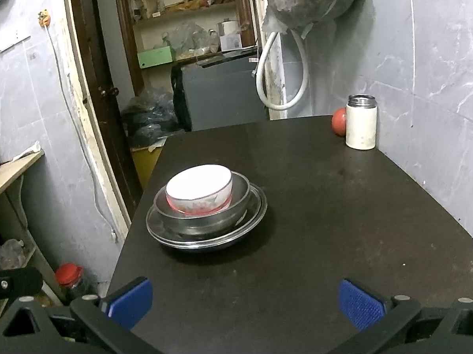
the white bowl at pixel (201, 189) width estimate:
87 millimetres.
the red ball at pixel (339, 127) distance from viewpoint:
633 millimetres.
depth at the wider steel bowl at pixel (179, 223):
344 millimetres.
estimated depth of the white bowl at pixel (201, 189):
357 millimetres.
